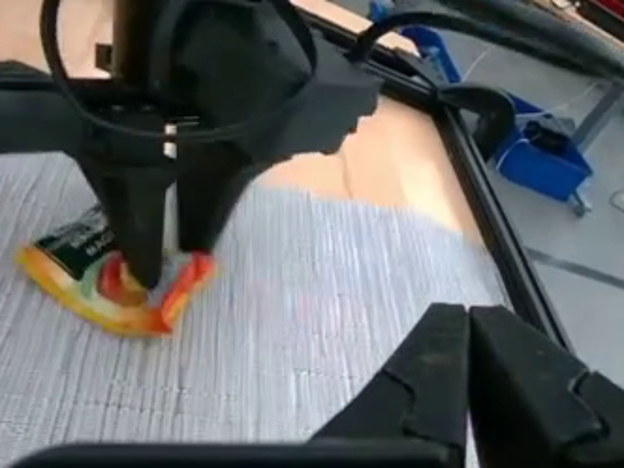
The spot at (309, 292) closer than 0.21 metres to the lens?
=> No
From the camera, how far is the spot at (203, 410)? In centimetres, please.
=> It's 26.0 centimetres away.
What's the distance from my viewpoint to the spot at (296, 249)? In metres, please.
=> Estimated at 0.358 metres.
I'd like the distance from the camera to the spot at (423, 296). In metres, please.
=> 0.376 metres.
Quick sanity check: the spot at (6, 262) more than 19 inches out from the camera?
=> No
